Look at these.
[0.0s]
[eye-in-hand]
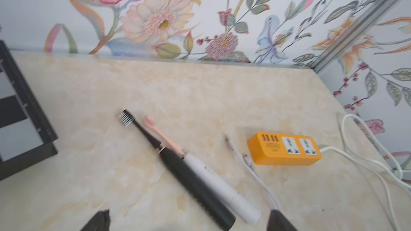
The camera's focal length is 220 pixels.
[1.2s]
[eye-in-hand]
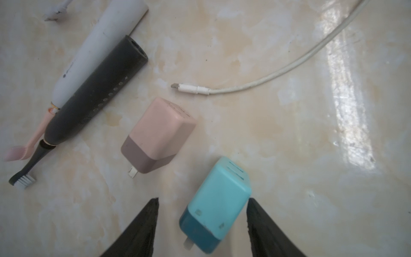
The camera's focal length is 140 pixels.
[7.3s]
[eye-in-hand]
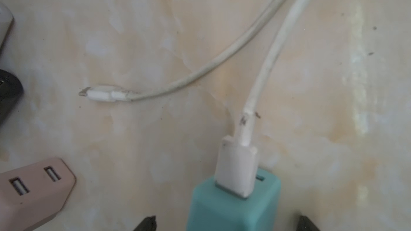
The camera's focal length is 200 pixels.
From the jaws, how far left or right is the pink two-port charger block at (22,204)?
left: 5.0 inches
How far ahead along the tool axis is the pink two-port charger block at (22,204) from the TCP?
~0.9 inches
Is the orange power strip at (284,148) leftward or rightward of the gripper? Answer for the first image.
right
